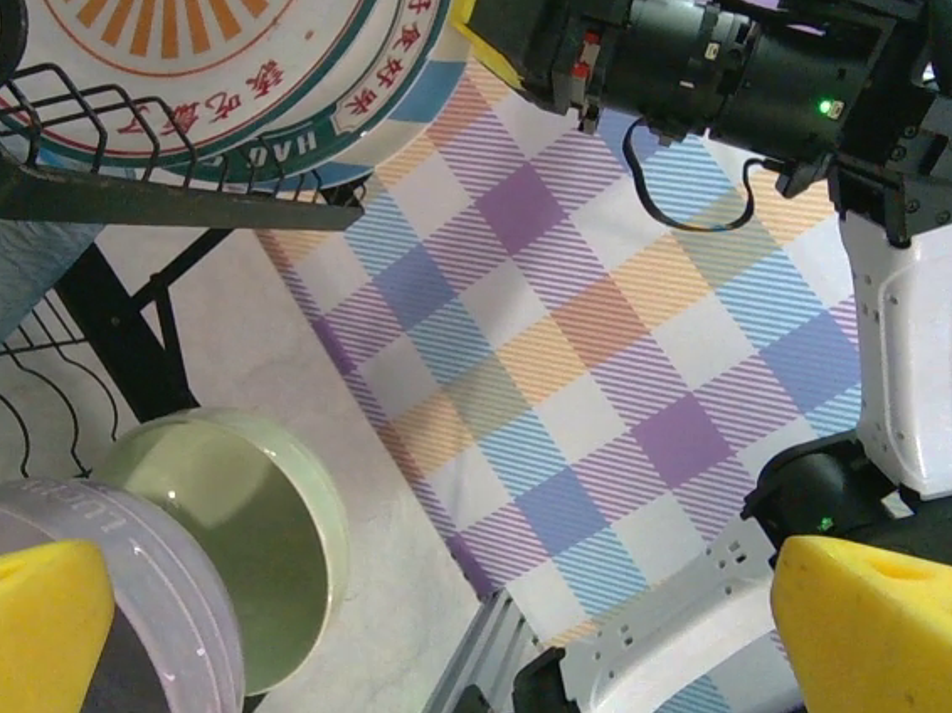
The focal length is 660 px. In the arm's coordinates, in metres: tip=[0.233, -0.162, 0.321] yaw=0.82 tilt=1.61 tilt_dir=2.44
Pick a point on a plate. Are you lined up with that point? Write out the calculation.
Plate: at (211, 15)
Spot straight below the gripper: below the picture
Error right in the picture: about -0.115 m
Error up in the picture: about 0.194 m
Picture right, in the arm's axes = (cos(yaw), sin(yaw)) = (cos(0.82), sin(0.82)) = (0.682, 0.731)
Picture up, in the arm's axes = (-sin(yaw), cos(yaw)) = (-0.731, 0.682)
Move = error right * picture right + error up * picture up = -0.115 * (0.682, 0.731) + 0.194 * (-0.731, 0.682) = (-0.220, 0.048) m
Target = tip + move = (0.233, -0.162) + (-0.220, 0.048) = (0.013, -0.114) m
Distance to move = sqrt((-0.220)^2 + 0.048^2) = 0.225 m
Lined up (within 0.02 m)? 0.225 >= 0.02, so no
